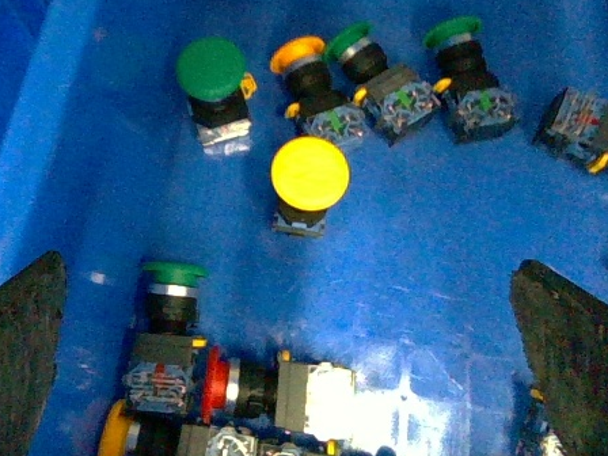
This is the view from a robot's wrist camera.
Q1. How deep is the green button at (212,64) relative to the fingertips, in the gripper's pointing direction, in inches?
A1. 8.0 inches.

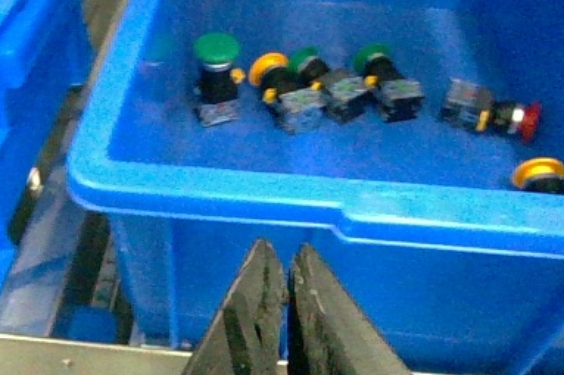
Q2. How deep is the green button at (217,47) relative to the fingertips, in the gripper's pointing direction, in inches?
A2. 16.2 inches.

